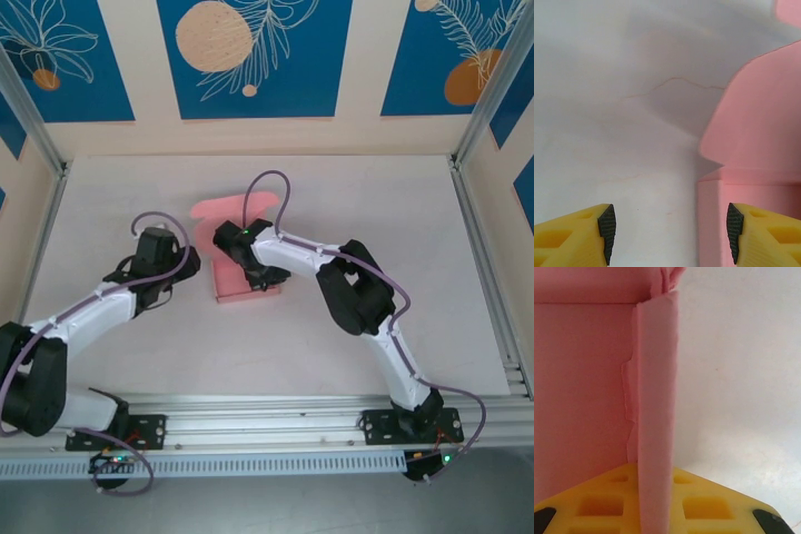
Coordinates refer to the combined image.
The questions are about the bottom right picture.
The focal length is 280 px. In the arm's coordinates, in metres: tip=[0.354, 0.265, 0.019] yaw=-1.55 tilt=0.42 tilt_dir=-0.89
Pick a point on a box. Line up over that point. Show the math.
Box: pixel (656, 394)
Going straight down, the gripper lands at: (651, 474)
Gap right in the picture ~ -0.013 m
Gap up in the picture ~ 0.041 m
Picture right, in the arm's axes = (cos(yaw), sin(yaw)) = (cos(-1.55), sin(-1.55)) = (0.021, -1.000)
Picture up, in the arm's axes = (-sin(yaw), cos(yaw)) = (1.000, 0.021)
Move = gap right * picture right + gap up * picture up = -0.013 * (0.021, -1.000) + 0.041 * (1.000, 0.021) = (0.041, 0.014) m
Goal = tip + move = (0.354, 0.265) + (0.041, 0.014) = (0.395, 0.279) m
Distance to move = sqrt(0.041**2 + 0.014**2) = 0.043 m
Already lined up (within 0.02 m)? 0.043 >= 0.02, so no
